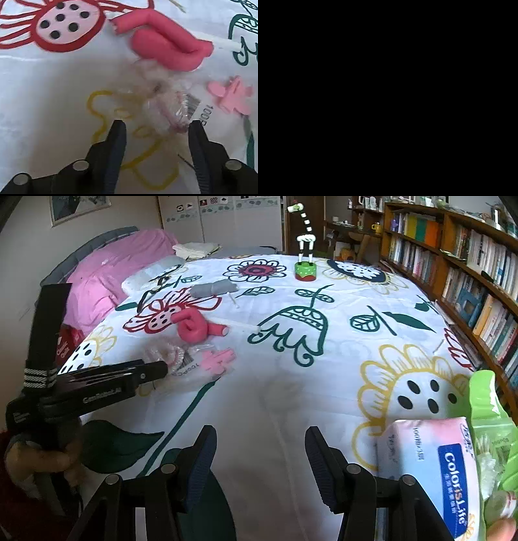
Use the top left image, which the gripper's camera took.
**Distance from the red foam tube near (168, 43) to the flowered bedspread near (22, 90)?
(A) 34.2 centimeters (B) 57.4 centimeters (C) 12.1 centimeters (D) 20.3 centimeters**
(C) 12.1 centimeters

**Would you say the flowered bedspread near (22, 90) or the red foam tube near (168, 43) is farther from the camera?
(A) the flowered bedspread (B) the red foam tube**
(B) the red foam tube

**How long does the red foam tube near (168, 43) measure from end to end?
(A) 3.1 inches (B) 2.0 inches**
(A) 3.1 inches

